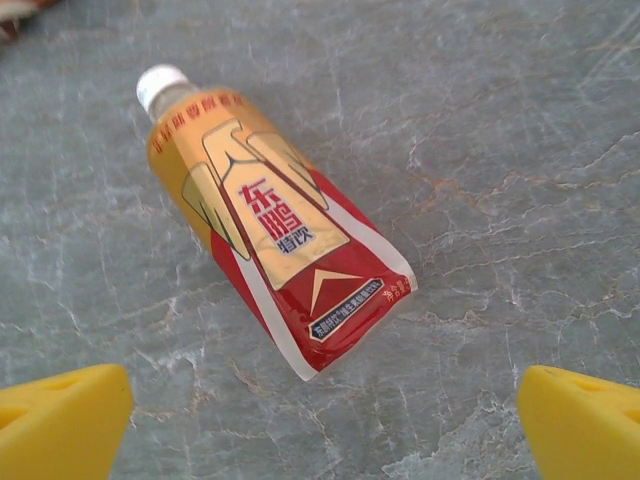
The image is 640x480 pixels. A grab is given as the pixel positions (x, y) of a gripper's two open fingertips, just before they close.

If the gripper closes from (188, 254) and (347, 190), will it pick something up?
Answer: Yes

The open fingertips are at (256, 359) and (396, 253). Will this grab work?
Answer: No

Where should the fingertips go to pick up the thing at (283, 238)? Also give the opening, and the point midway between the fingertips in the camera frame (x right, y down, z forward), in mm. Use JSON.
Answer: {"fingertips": [[198, 279], [342, 179]], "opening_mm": 88, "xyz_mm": [-25, -5, 196]}

